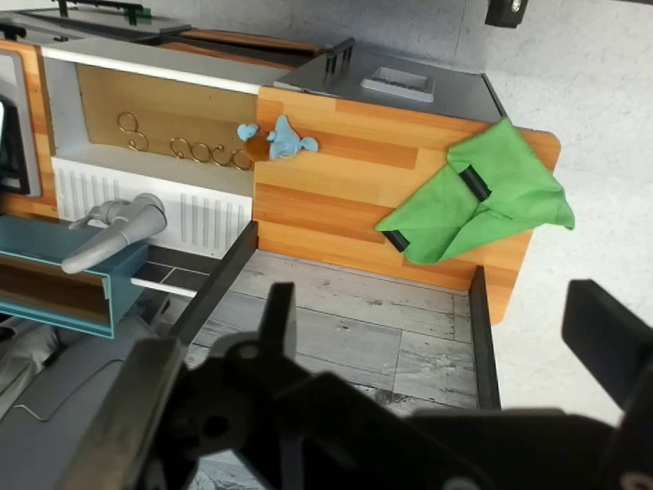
Do you have the green cloth in sight? (Y/N) Y
At which pixel can you see a butcher-block countertop, and how far away, in centimeters? (337, 187), 71 cm
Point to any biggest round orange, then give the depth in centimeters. I don't see the biggest round orange anywhere in the frame.
